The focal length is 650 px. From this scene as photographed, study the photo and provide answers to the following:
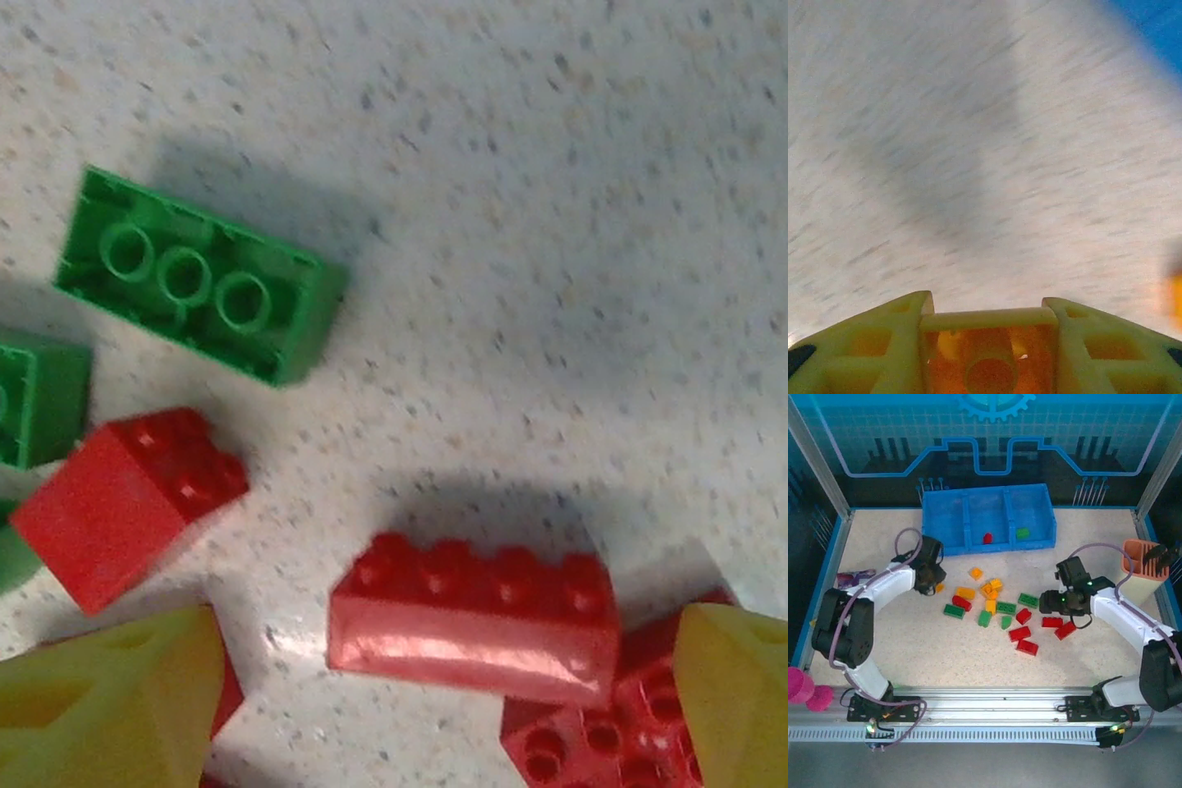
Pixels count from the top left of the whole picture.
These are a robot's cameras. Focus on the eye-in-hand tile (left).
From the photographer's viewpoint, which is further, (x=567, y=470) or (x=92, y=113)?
(x=92, y=113)

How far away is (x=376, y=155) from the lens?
162 mm

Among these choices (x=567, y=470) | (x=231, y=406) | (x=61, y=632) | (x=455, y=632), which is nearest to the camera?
(x=455, y=632)

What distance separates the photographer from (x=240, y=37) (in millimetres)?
168

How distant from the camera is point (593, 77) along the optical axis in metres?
0.148

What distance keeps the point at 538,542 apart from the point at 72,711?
0.119 m

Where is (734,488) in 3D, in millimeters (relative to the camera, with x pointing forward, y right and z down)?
(149, 82, 23)

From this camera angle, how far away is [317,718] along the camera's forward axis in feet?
0.596

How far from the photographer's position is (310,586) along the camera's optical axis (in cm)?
17.8

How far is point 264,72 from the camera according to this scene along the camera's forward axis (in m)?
0.167

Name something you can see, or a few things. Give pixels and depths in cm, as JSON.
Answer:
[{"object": "long red brick", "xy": [477, 617], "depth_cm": 13.6}, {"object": "short red brick", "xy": [125, 501], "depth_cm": 15.4}]

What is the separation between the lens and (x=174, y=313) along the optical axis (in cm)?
17.0

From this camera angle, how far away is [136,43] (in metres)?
0.175

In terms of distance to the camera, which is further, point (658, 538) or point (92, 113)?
point (92, 113)

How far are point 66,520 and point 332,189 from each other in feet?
0.341

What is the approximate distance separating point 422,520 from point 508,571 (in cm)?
3.4

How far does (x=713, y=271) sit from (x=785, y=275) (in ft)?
0.052

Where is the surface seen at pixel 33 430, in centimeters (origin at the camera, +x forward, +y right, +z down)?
(17.0, -9.2, 1.0)
